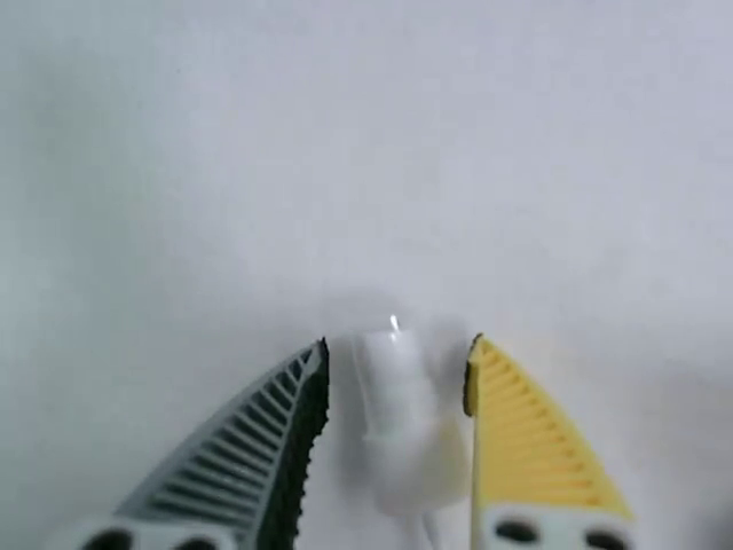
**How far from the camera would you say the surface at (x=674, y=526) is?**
roughly 14.2 centimetres

